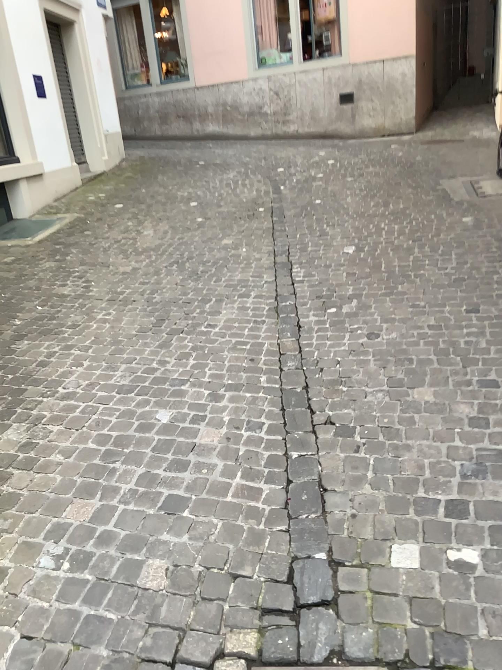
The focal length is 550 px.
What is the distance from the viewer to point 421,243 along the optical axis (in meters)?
4.48

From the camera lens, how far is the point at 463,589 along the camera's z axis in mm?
1647

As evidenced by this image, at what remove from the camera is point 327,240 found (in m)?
4.87

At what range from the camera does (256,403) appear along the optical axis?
2695 mm

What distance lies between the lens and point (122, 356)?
321 centimetres

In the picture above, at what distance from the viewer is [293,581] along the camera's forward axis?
5.81ft

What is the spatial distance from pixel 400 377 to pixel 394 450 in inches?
22.7

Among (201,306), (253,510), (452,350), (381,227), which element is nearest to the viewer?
(253,510)

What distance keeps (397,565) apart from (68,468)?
137 centimetres

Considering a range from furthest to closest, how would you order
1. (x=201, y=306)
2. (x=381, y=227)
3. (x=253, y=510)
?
(x=381, y=227) > (x=201, y=306) > (x=253, y=510)

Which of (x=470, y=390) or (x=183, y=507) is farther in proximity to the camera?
(x=470, y=390)

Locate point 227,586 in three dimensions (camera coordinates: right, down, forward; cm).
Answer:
(-7, 83, 177)

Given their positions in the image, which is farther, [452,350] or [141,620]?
[452,350]

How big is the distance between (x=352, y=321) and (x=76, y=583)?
2.16 m

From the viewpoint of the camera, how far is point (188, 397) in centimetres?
277

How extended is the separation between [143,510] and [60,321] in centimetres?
199

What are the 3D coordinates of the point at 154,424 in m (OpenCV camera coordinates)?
(-0.45, 0.45, 2.59)

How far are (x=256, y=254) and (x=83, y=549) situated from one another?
3226 millimetres

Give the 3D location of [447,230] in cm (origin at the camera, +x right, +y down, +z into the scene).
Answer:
(166, -82, 466)

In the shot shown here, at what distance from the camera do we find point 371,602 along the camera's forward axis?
5.46 ft

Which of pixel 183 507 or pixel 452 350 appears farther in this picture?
pixel 452 350

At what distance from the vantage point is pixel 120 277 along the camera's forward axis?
4492 millimetres

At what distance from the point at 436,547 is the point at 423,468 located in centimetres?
38
